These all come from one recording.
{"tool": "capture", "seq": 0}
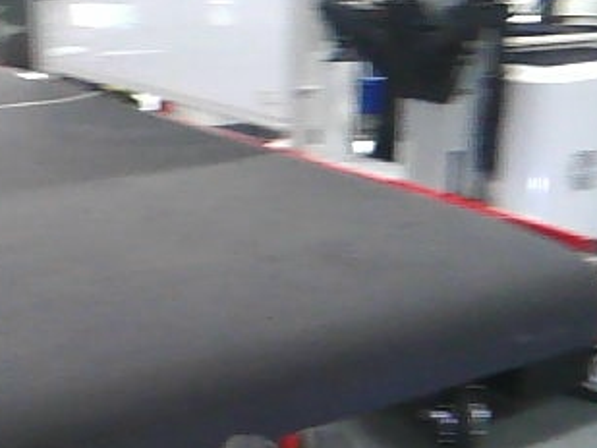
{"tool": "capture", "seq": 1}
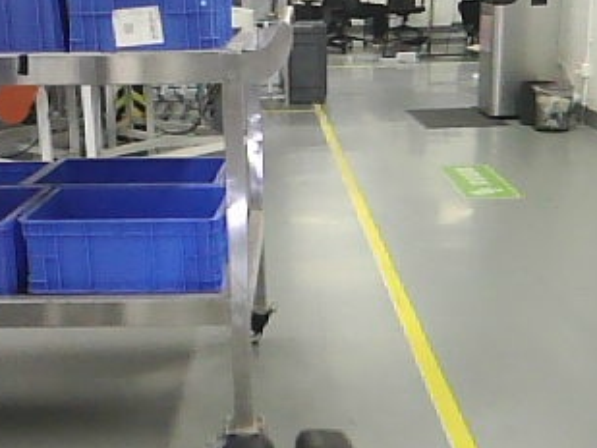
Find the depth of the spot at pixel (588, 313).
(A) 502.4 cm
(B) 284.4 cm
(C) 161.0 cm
B
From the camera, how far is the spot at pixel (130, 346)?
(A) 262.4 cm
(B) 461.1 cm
A
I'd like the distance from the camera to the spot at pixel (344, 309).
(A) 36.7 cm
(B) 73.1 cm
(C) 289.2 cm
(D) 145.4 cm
C
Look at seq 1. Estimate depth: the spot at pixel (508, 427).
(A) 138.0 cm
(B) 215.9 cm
B
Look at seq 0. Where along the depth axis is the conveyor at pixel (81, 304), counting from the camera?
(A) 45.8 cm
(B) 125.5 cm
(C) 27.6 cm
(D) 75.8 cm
D
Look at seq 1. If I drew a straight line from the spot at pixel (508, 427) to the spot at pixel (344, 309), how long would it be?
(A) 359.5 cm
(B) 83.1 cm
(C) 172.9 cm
B
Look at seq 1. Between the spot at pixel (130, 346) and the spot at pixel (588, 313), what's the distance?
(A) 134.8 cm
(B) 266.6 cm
A
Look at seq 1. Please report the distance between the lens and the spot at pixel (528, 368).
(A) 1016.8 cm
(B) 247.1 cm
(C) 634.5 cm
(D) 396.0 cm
B
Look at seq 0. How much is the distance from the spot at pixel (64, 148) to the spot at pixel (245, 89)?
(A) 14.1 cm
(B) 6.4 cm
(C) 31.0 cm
C
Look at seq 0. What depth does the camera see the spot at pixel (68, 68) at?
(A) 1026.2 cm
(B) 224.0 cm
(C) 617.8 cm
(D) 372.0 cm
B
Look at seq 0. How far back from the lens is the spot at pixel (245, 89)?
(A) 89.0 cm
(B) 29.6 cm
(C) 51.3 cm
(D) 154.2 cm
D
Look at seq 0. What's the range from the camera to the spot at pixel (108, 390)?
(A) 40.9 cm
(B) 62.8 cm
B
